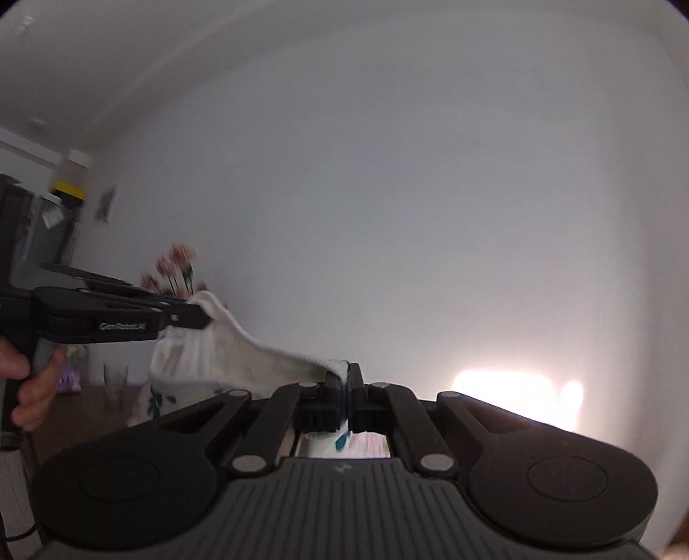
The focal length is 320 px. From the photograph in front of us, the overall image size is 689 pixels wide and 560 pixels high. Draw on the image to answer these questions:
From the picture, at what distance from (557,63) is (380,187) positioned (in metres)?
0.905

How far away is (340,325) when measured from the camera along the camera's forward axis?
984 millimetres

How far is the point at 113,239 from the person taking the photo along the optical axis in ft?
5.799

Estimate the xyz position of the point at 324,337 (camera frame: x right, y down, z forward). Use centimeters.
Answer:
(-6.9, 13.0, 100.0)

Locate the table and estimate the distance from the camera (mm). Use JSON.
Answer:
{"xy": [86, 414], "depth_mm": 582}

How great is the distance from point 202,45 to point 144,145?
865 millimetres

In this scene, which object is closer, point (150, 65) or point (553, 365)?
point (553, 365)

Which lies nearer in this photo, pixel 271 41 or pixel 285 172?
pixel 285 172

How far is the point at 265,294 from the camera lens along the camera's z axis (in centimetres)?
111.5

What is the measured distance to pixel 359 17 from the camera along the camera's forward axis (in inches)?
45.88

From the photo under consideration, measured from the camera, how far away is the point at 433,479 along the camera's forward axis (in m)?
0.052

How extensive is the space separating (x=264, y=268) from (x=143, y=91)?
208.9 centimetres

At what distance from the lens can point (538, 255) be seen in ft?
2.557

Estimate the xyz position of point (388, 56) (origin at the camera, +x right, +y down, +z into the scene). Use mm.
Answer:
(177, -1007, 1084)

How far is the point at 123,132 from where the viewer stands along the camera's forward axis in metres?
2.178

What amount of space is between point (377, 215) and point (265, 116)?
79.9 cm

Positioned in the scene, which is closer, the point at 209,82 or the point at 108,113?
the point at 209,82

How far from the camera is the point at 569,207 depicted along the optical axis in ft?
2.470
